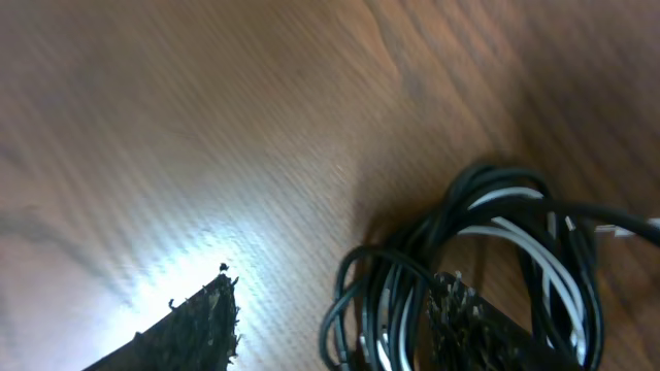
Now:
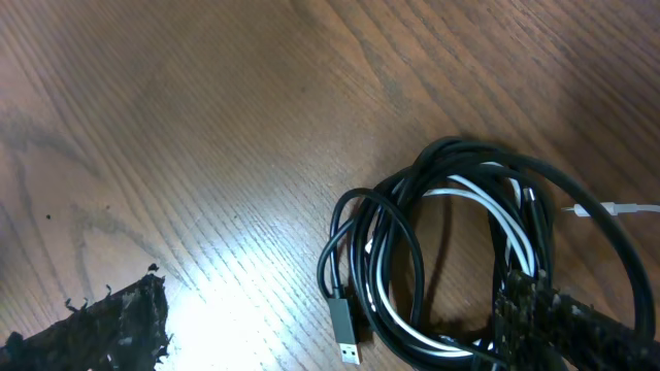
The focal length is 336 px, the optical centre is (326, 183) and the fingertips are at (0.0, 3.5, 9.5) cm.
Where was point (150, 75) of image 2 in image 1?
[96, 37]
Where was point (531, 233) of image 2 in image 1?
[577, 274]
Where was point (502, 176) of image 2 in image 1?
[542, 211]
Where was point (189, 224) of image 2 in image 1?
[144, 235]
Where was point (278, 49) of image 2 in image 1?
[272, 19]
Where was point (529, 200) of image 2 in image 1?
[567, 229]
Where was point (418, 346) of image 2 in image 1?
out of view
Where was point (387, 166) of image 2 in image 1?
[400, 177]
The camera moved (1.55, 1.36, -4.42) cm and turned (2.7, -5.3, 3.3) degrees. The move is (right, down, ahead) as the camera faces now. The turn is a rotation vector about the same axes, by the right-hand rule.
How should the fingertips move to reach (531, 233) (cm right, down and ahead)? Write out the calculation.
In image 1: (577, 274)
Lens distortion: small
Without the rotation = (577, 274) rotated by (-2.7, 5.3, -3.3) degrees = (639, 282)
Parallax in x = 639 - 531 = 108 px
Pixels from centre = 639 - 326 = 313 px
Depth = (focal length · move right - pixels from centre · move ahead) / parallax = (336 · 1.55 - 313 · (-4.42)) / 108 = (520.8 - (-1383.46)) / 108 = 1904.26 / 108 = 17.6 cm
Right of the camera = (x - centre x) · depth / focal length = (531 - 326) · 17.6 / 336 = 10.7 cm
Down from the camera = (y - centre y) · depth / focal length = (233 - 183) · 17.6 / 336 = 2.6 cm
From the fingertips = (right, down, depth) - fingertips = (10.7, 2.6, 17.6) - (0.0, 3.5, 9.5) = (10.7, -0.9, 8.1) cm
Between the fingers? no
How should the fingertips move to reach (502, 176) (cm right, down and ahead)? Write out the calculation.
In image 1: (542, 211)
Lens distortion: small
Without the rotation = (542, 211) rotated by (-2.7, 5.3, -3.3) degrees = (592, 215)
Parallax in x = 592 - 502 = 90 px
Pixels from centre = 592 - 326 = 266 px
Depth = (focal length · move right - pixels from centre · move ahead) / parallax = (336 · 1.55 - 266 · (-4.42)) / 90 = (520.8 - (-1175.72)) / 90 = 1696.52 / 90 = 18.9 cm
Right of the camera = (x - centre x) · depth / focal length = (502 - 326) · 18.9 / 336 = 9.9 cm
Down from the camera = (y - centre y) · depth / focal length = (176 - 183) · 18.9 / 336 = -0.4 cm
From the fingertips = (right, down, depth) - fingertips = (9.9, -0.4, 18.9) - (0.0, 3.5, 9.5) = (9.9, -3.9, 9.4) cm
Between the fingers? no
